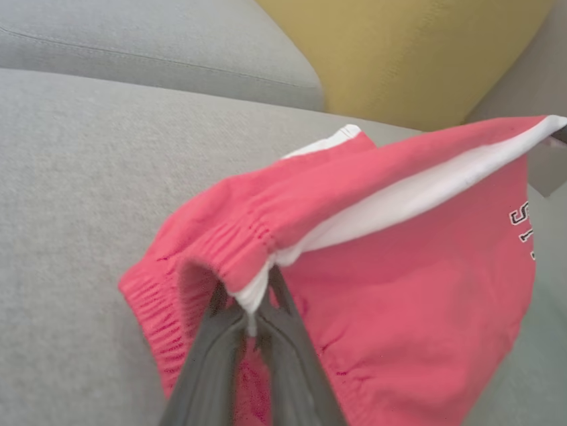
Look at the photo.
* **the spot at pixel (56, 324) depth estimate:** 13.0 cm.
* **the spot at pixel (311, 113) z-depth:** 42.2 cm.
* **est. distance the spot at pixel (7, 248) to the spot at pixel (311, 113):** 35.4 cm.
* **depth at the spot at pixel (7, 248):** 14.2 cm.
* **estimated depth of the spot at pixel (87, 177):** 19.3 cm.
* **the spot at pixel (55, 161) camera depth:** 19.2 cm.
